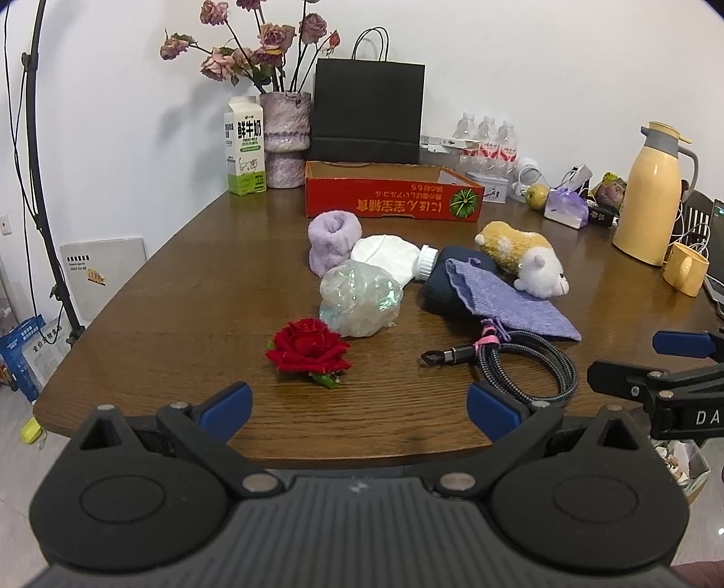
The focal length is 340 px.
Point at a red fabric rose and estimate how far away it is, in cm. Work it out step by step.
Location: (305, 346)
Edges: (273, 342), (347, 348)
Size in pixels = √((347 − 273)² + (348 − 342)²) = 74 px
Real size ≈ 5.3 cm
Depth = focal length × real size ÷ size in pixels = 340 × 5.3 ÷ 74 = 24.4 cm
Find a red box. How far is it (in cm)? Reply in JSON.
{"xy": [375, 191], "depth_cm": 55.6}
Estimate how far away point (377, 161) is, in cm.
75.3
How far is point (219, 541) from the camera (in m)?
0.041
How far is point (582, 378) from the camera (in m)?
0.249
